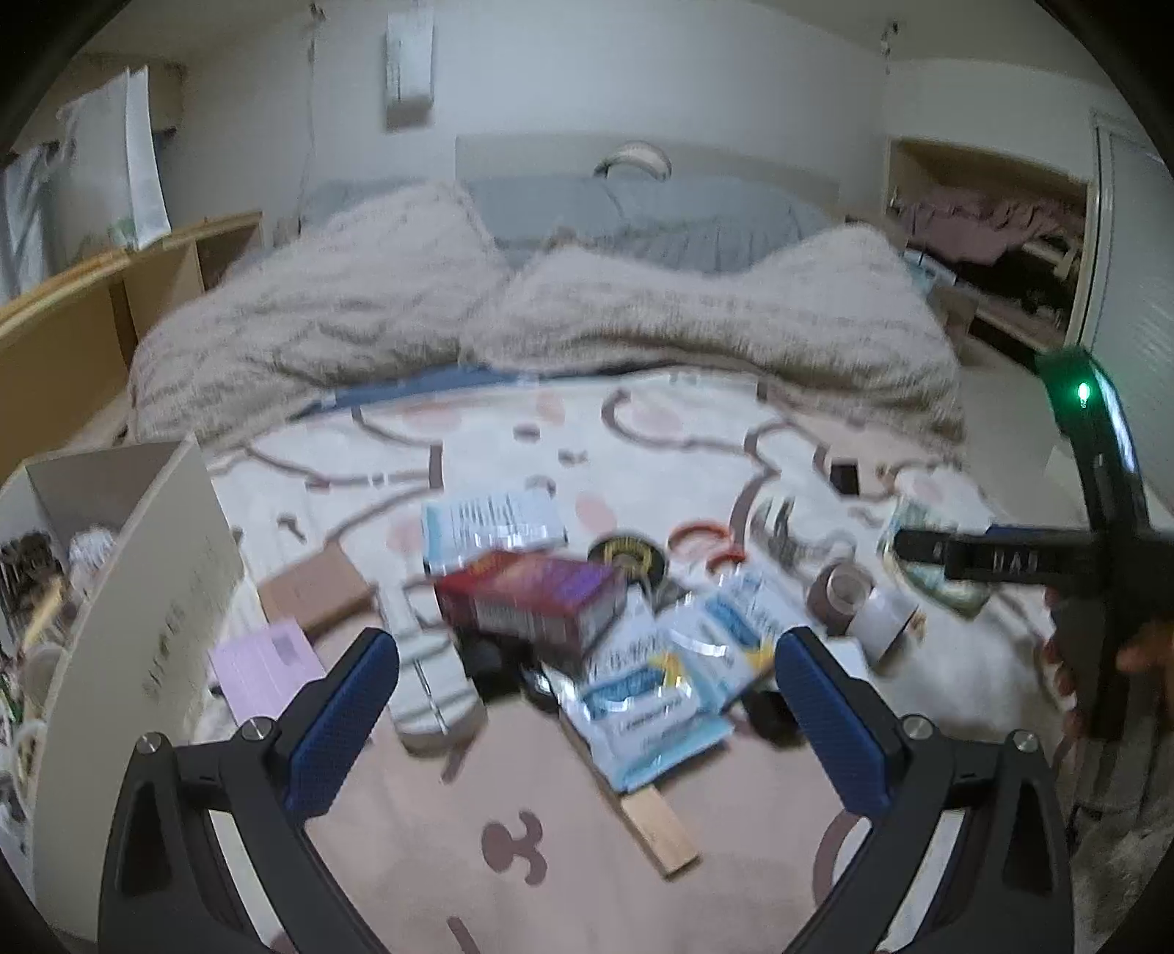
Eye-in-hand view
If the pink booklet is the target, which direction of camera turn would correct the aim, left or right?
left
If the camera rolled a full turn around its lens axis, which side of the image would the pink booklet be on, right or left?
left
